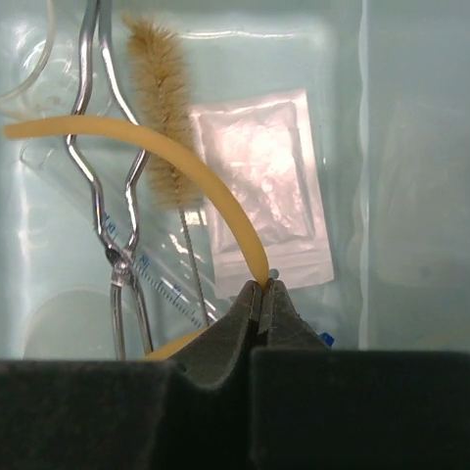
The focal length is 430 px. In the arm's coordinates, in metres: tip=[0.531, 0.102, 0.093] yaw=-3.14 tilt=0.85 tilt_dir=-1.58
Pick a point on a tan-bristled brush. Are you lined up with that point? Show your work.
Tan-bristled brush: pixel (154, 46)
Spot straight below the gripper: (266, 270)
Error right in the picture ≈ -0.053 m
Error up in the picture ≈ 0.108 m
Picture right, in the arm's axes = (cos(yaw), sin(yaw)) = (cos(-3.14), sin(-3.14)) = (-1.000, -0.002)
Picture up, in the arm's axes = (-sin(yaw), cos(yaw)) = (0.002, -1.000)
Move = error right × picture right + error up × picture up = -0.053 × (-1.000, -0.002) + 0.108 × (0.002, -1.000) = (0.053, -0.108) m
Target = tip + move = (0.531, 0.102) + (0.053, -0.108) = (0.584, -0.006) m
Distance to move = √(0.053² + (-0.108)²) = 0.120 m
Lined up (within 0.02 m)? 0.120 ≥ 0.02, so no
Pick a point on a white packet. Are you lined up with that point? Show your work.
White packet: pixel (255, 142)
Spot straight below the gripper: (266, 270)
Error right in the picture ≈ -0.005 m
Error up in the picture ≈ 0.064 m
Picture right, in the arm's axes = (cos(yaw), sin(yaw)) = (cos(-3.14), sin(-3.14)) = (-1.000, -0.002)
Picture up, in the arm's axes = (-sin(yaw), cos(yaw)) = (0.002, -1.000)
Move = error right × picture right + error up × picture up = -0.005 × (-1.000, -0.002) + 0.064 × (0.002, -1.000) = (0.005, -0.064) m
Target = tip + move = (0.531, 0.102) + (0.005, -0.064) = (0.536, 0.038) m
Distance to move = √(0.005² + (-0.064)²) = 0.064 m
Lined up (within 0.02 m)? 0.064 ≥ 0.02, so no
